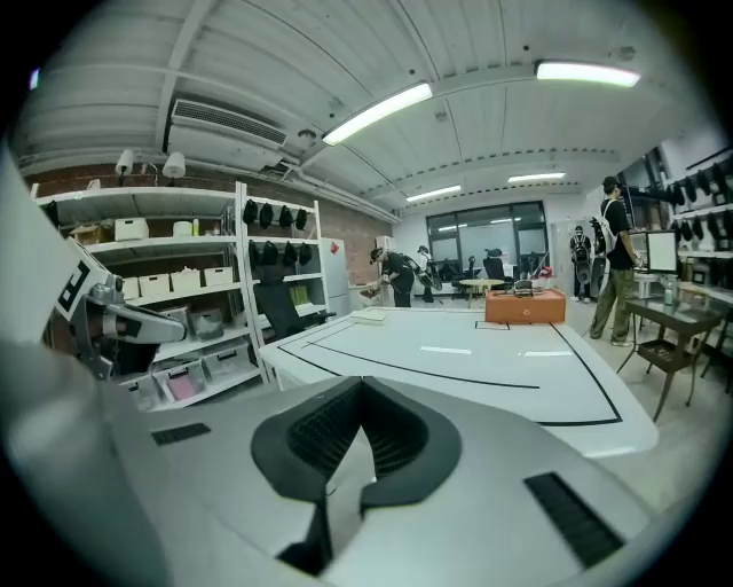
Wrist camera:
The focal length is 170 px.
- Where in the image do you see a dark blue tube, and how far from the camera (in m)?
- can't see any dark blue tube
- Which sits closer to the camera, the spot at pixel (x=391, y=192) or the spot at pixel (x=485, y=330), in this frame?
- the spot at pixel (x=485, y=330)
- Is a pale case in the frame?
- yes
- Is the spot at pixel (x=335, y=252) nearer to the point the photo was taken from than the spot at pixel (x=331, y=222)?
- yes
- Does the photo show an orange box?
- yes
